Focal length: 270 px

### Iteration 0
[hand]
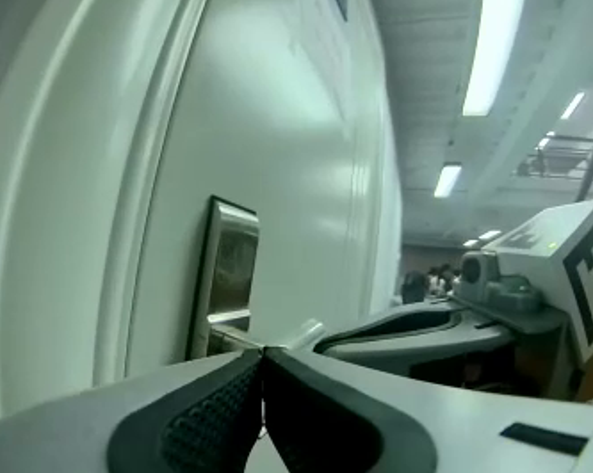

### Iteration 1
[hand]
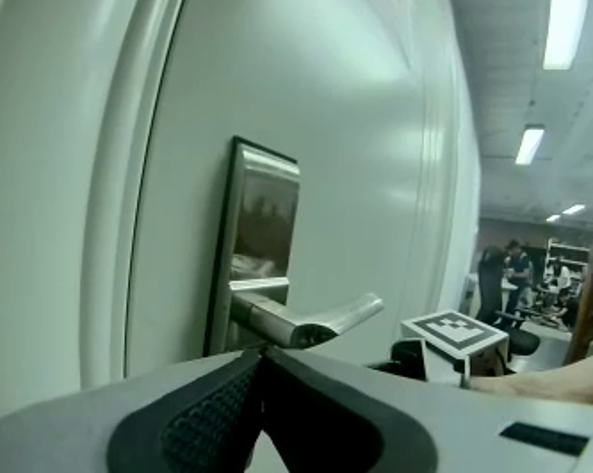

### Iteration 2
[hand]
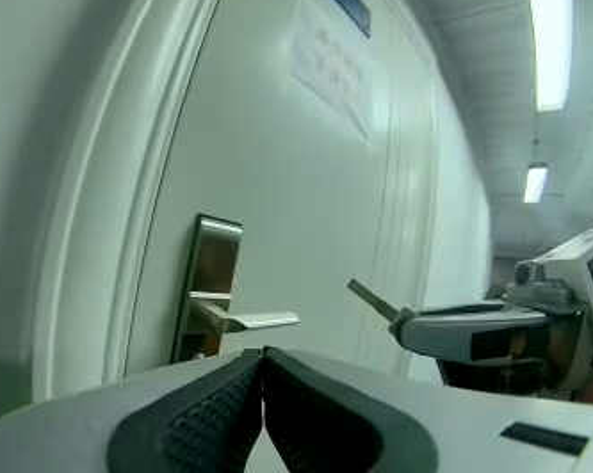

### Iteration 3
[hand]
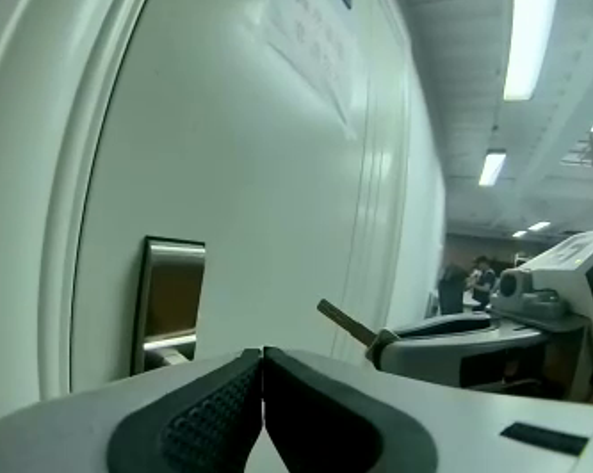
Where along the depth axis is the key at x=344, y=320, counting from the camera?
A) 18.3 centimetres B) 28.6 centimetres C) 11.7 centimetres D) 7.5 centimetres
A)
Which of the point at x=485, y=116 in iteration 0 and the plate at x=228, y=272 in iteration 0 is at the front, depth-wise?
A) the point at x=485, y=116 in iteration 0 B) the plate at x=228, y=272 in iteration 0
B)
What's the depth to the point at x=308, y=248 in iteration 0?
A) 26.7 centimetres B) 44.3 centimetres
B)
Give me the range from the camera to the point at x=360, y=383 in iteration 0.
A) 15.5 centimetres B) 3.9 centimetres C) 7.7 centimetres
C)
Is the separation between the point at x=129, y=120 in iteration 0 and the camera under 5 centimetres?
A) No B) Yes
A)
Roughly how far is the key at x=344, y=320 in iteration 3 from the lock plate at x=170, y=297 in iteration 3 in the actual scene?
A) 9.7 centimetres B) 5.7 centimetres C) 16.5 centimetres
C)
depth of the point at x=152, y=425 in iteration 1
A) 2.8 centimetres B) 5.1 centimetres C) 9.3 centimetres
B)
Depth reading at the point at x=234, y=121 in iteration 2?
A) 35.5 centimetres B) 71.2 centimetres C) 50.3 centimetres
A)
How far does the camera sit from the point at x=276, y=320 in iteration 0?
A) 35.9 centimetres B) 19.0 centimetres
A)
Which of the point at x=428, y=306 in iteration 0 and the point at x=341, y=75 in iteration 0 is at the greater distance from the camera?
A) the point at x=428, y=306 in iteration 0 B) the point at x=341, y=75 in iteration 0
B)
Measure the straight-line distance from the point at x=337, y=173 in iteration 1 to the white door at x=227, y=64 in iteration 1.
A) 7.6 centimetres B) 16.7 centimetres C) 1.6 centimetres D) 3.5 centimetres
B)
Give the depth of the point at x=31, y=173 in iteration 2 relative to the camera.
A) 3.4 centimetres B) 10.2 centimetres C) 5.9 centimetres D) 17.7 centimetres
D)
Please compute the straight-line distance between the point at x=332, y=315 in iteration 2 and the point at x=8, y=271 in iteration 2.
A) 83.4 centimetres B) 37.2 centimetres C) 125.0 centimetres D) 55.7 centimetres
D)
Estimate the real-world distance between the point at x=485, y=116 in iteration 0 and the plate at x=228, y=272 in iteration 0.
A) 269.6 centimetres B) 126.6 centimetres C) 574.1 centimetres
A)
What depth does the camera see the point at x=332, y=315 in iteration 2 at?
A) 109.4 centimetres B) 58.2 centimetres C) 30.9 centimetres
B)
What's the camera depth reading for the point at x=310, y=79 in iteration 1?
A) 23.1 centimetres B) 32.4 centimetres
A)
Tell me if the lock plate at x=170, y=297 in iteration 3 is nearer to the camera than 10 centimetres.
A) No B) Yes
A)
